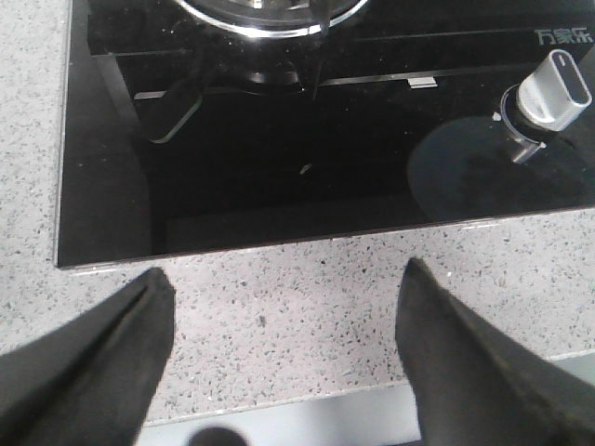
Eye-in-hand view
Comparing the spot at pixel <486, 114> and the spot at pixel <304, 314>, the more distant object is the spot at pixel <486, 114>.
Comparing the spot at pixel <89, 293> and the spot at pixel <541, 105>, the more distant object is the spot at pixel <541, 105>.
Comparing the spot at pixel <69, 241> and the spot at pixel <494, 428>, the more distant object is the spot at pixel <69, 241>.
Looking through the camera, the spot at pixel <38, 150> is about 28.5 centimeters away.
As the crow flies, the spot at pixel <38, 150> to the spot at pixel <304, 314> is 19.2 centimeters.
